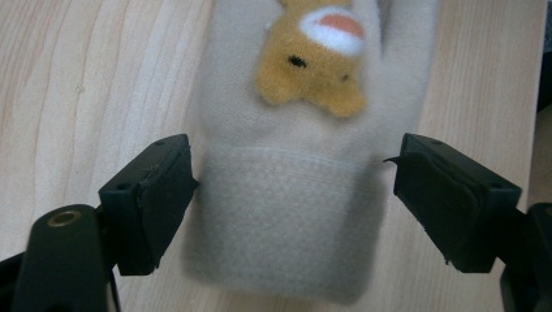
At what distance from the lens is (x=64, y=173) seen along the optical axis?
13.2 cm

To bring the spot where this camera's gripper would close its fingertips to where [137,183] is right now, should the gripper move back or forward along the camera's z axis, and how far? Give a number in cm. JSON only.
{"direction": "back", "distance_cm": 3.9}

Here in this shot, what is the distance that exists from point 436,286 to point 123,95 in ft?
0.59

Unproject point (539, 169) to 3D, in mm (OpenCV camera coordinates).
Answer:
(148, 8, 157)

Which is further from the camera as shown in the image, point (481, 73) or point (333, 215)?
point (481, 73)

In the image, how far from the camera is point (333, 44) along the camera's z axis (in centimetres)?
8.9

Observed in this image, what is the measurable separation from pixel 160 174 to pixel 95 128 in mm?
83

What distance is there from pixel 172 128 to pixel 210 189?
59mm

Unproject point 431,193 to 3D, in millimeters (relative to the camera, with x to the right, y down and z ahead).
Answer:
(46, 11, 83)

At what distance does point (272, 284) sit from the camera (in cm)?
9.6

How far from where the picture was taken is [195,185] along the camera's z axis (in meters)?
0.10

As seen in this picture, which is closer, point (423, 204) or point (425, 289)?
point (423, 204)

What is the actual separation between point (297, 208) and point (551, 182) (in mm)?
154

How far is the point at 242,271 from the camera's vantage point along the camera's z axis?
3.73 inches

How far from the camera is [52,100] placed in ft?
0.45

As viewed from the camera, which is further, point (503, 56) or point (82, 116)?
point (503, 56)

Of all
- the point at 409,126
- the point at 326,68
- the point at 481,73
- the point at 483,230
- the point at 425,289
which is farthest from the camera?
the point at 481,73

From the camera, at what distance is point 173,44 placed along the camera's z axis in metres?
0.15

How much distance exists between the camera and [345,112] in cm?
10.4

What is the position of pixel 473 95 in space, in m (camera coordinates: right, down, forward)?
(0.108, -0.033, 0.153)

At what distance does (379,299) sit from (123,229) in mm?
119

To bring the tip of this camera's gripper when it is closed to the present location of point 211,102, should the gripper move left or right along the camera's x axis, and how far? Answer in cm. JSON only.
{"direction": "left", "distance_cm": 2.9}

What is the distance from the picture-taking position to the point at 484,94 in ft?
0.51

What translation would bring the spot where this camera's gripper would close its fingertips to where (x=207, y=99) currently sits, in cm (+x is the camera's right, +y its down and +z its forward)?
(-3.1, -1.7, 0.1)

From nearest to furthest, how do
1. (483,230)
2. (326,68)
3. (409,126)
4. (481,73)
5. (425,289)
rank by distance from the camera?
(483,230) → (326,68) → (409,126) → (425,289) → (481,73)

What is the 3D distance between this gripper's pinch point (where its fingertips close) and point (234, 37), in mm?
49

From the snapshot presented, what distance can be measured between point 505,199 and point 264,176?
0.216ft
